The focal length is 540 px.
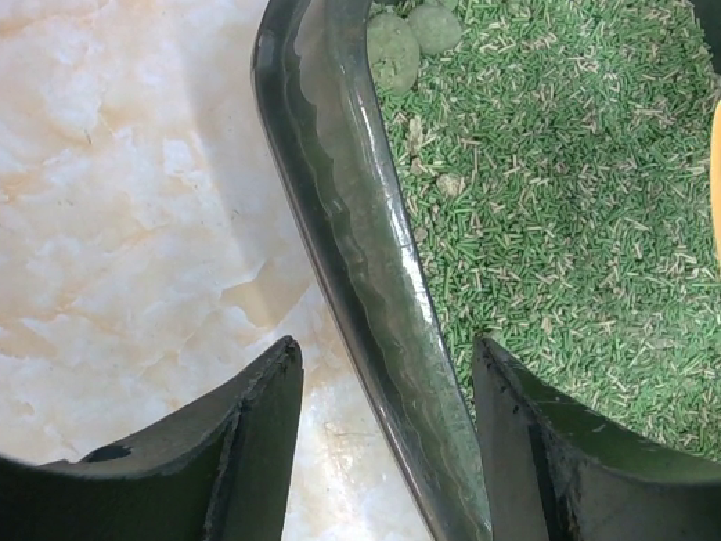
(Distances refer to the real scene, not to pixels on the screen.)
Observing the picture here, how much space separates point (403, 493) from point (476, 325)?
102 mm

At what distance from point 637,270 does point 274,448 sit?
22.8cm

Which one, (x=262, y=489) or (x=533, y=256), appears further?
(x=533, y=256)

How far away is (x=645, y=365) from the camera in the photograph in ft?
0.895

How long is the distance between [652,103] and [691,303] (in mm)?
107

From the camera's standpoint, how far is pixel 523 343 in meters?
0.253

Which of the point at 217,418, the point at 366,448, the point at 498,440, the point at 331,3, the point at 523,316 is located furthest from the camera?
the point at 366,448

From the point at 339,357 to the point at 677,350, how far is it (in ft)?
0.583

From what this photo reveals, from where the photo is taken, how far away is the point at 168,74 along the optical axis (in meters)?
0.265

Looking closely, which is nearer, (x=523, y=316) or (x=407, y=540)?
(x=523, y=316)

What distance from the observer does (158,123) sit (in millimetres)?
264

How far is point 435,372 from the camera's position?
18.9cm

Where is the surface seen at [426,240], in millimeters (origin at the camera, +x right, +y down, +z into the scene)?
(30, -14, 246)

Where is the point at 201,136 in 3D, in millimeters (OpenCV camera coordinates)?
(-77, -65, 267)

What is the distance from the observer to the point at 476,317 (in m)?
0.248

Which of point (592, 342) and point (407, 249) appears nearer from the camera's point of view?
point (407, 249)

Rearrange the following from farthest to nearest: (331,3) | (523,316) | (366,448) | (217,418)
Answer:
(366,448)
(523,316)
(331,3)
(217,418)

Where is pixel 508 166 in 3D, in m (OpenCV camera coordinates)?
(0.072, -0.051, 0.262)

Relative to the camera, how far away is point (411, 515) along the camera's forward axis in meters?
0.281

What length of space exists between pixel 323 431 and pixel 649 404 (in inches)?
6.81

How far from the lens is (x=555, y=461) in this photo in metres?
0.076

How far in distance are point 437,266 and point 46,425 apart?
0.650ft

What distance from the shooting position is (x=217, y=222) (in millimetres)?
268
